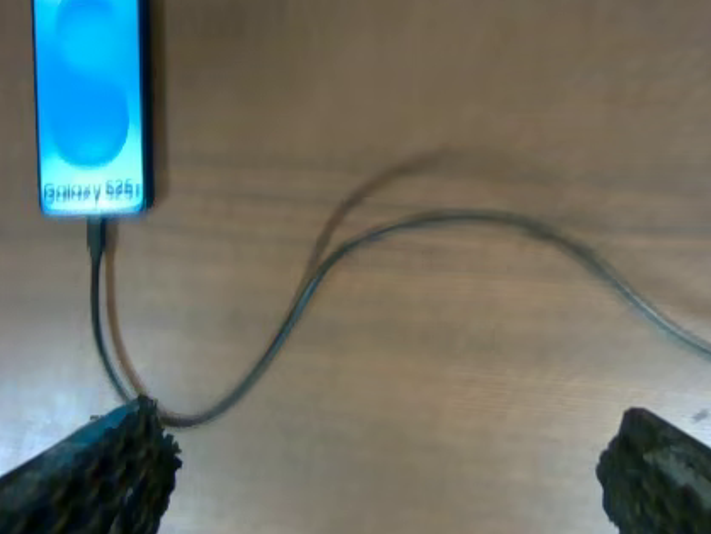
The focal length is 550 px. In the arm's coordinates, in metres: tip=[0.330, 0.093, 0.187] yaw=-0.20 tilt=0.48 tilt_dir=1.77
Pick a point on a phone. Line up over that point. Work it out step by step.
Phone: at (89, 9)
Going straight down, the gripper lands at: (468, 300)
Offset right in the picture ≈ -0.223 m
Offset up in the picture ≈ 0.166 m
Picture right, in the arm's axes = (cos(yaw), sin(yaw)) = (cos(-0.20), sin(-0.20)) = (0.980, -0.199)
Picture up, in the arm's axes = (-sin(yaw), cos(yaw)) = (0.199, 0.980)
Move = offset right · picture right + offset up · picture up = -0.223 · (0.980, -0.199) + 0.166 · (0.199, 0.980) = (-0.186, 0.207) m
Goal = tip + move = (0.330, 0.093) + (-0.186, 0.207) = (0.144, 0.300) m
Length of the move = √((-0.186)² + 0.207²) = 0.278 m
Lined up to begin with (within 0.02 m)? 0.278 ≥ 0.02, so no
